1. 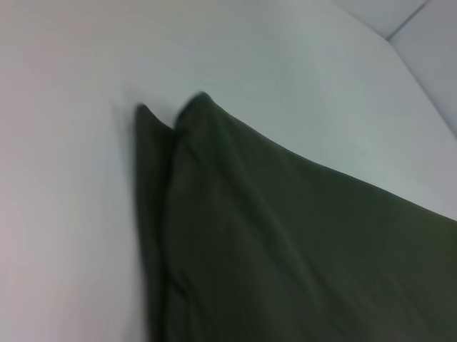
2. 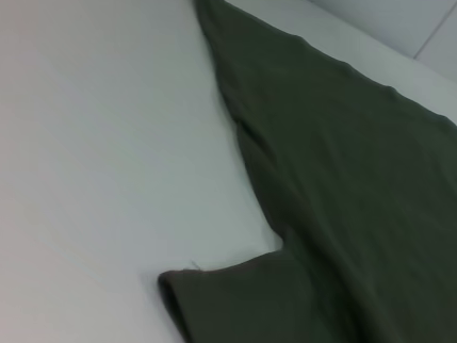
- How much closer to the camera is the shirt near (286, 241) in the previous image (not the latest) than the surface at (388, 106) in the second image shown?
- 33.2 cm
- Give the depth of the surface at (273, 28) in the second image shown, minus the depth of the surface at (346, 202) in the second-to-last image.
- 20.7 cm
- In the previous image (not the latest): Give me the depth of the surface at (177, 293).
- around 26.1 cm
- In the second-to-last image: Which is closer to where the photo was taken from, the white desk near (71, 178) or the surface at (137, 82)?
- the white desk near (71, 178)
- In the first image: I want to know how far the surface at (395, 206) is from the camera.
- around 56.3 cm
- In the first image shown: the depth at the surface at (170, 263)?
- around 27.2 cm
